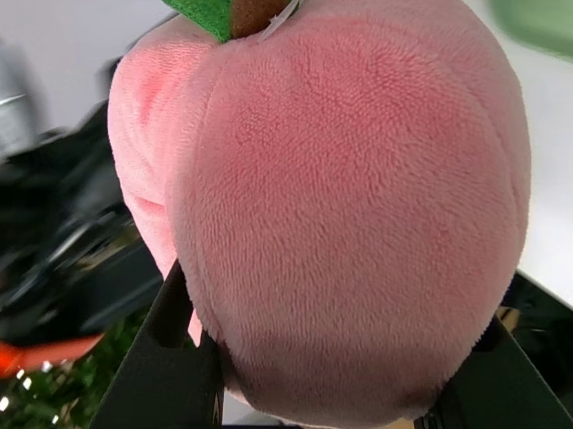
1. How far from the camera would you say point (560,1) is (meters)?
0.236 meters
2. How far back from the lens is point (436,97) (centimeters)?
7.3 centimeters
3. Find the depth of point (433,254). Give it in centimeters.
7.3 centimeters
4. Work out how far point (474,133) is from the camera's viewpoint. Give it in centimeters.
7.3 centimeters
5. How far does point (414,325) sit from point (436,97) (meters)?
0.038 meters
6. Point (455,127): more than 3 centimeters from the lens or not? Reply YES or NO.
YES
